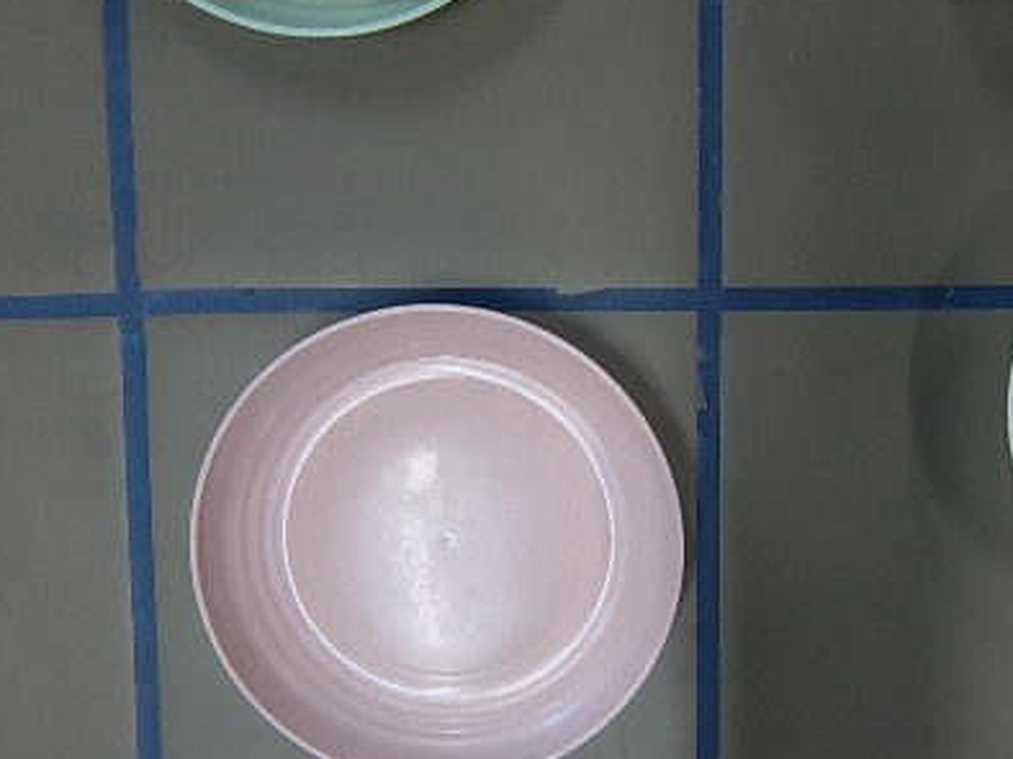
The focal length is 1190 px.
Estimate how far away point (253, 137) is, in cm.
49.3
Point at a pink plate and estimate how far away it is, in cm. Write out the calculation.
Position in the image: (440, 523)
Endpoints: (191, 546), (682, 546)
Span in pixels = 682 - 191 = 491 px
Real span ≈ 20.4 cm
Distance from the camera = focal length * real span / span in pixels = 1190 * 20.4 / 491 = 49.4 cm
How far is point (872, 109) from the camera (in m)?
0.495
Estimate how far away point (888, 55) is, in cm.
49.3
